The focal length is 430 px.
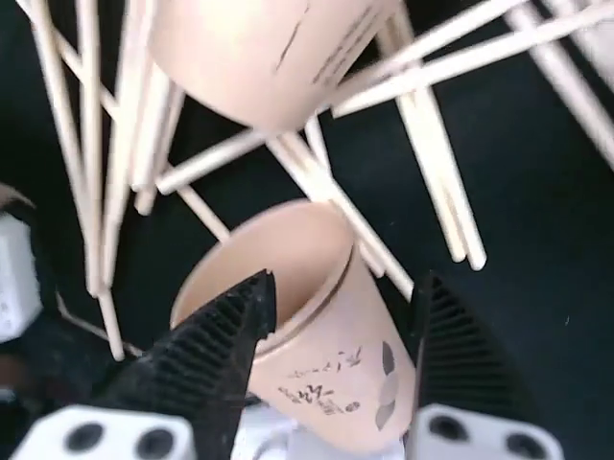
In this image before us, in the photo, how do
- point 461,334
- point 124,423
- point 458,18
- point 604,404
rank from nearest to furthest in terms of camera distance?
point 124,423
point 461,334
point 458,18
point 604,404

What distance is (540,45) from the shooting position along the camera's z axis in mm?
150

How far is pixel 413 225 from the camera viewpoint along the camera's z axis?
194mm

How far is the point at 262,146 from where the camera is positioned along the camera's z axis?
0.179 meters

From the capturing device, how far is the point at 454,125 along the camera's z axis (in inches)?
6.71

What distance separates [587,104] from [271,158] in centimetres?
12.1

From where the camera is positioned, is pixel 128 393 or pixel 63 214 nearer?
pixel 128 393

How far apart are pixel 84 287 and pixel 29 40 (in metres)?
0.120

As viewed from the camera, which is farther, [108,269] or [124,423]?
[108,269]

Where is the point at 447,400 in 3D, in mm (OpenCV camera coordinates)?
(28, 34, 83)

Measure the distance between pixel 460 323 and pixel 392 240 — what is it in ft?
0.310

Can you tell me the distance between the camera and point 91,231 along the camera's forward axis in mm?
201

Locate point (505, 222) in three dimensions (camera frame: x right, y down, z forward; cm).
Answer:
(8.9, 0.0, 19.1)

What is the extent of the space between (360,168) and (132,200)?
0.103m

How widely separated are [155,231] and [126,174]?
0.032 metres

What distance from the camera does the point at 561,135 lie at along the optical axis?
0.170 m

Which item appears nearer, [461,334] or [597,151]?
[461,334]

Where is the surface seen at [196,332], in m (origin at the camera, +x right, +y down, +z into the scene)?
(-0.025, 0.026, 0.106)

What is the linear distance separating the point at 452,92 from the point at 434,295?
86 millimetres

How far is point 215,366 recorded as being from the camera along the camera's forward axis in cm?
9.6

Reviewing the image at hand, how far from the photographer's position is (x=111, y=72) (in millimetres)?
170

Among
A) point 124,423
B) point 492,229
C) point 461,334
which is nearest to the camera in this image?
point 124,423

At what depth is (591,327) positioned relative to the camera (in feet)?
0.714
